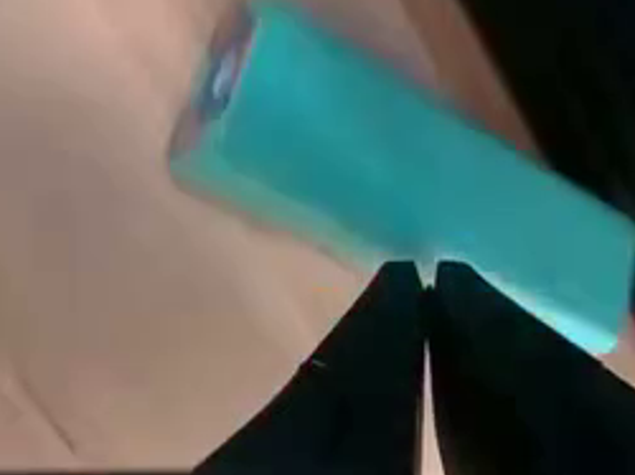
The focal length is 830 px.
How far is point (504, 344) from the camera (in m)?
0.080
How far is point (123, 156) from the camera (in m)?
0.112
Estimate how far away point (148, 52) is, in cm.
11.7
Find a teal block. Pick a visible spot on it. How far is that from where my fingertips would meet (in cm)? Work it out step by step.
Where the fingertips would meet: pixel (434, 305), depth ~ 10.9 cm
Teal block: pixel (316, 138), depth ~ 10.9 cm
Forward = object depth - fingertip depth = 10.9 - 10.9 = 0.0 cm
Right of the fingertips ~ -1.5 cm
Down from the fingertips ~ -2.2 cm
Total distance = sqrt(forward**2 + right**2 + down**2) = sqrt(0.0**2 + (-1.5)**2 + (-2.2)**2) = 2.7 cm
